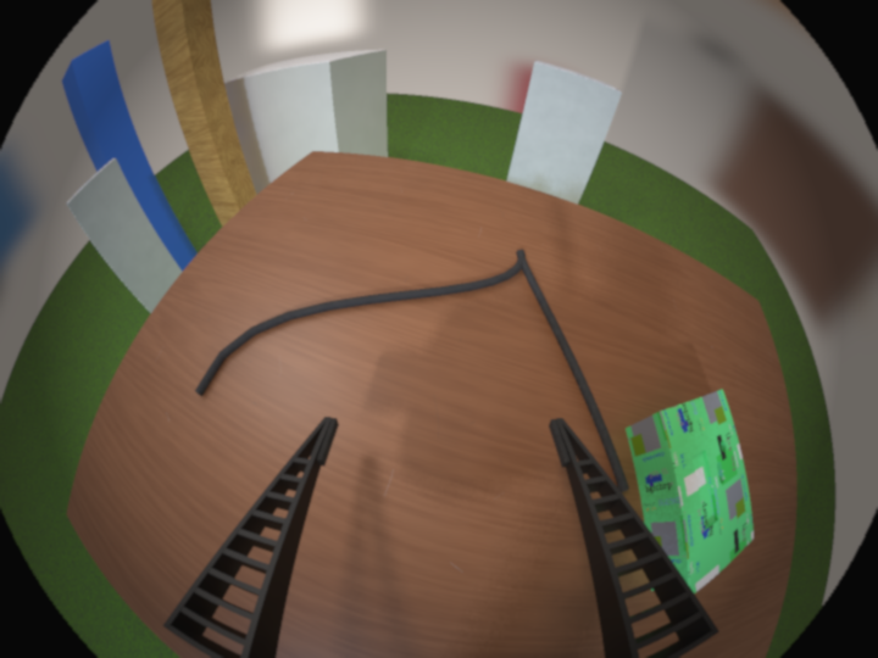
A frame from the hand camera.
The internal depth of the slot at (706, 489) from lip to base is 0.3 cm.
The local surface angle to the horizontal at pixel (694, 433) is 0°.
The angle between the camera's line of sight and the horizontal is 58°.
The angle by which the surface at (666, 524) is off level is 90°.
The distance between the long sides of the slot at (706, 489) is 1.6 cm.
